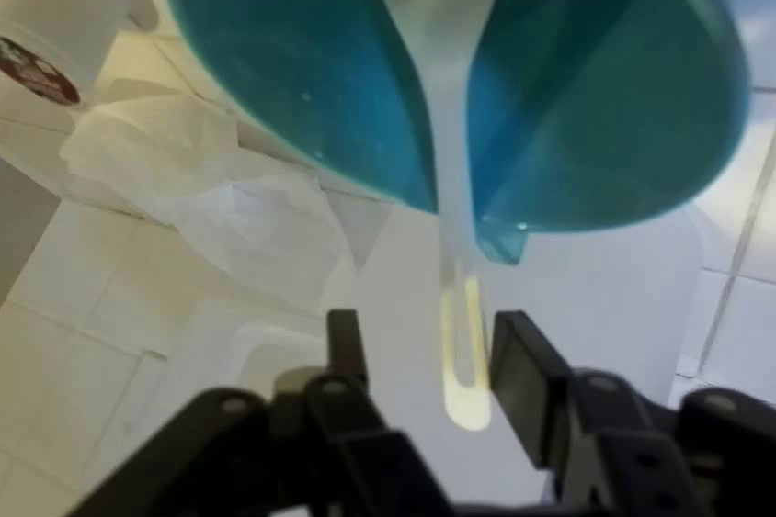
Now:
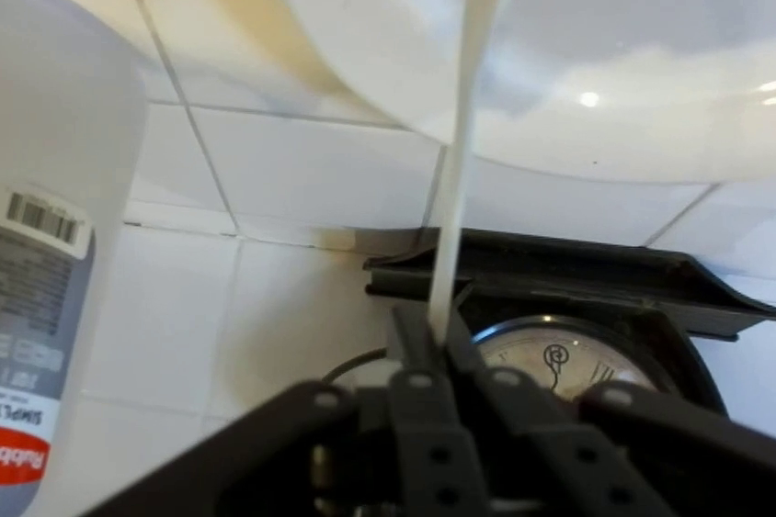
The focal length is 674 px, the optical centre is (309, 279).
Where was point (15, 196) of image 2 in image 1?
hidden
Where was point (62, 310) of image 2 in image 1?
out of view
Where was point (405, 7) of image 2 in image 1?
out of view
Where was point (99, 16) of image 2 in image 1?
hidden
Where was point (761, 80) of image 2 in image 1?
out of view
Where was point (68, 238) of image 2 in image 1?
hidden
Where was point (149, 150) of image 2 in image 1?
hidden
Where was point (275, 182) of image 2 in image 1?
out of view
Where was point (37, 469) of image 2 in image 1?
out of view
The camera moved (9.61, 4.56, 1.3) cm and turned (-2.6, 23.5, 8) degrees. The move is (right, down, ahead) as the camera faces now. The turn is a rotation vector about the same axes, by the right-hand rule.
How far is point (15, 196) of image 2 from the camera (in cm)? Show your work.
Same point in image 1: hidden, so can't triangulate
Estimated depth ≈ 21.0 cm
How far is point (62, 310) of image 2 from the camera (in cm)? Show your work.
Same point in image 1: out of view, so can't triangulate
Estimated depth ≈ 22.1 cm
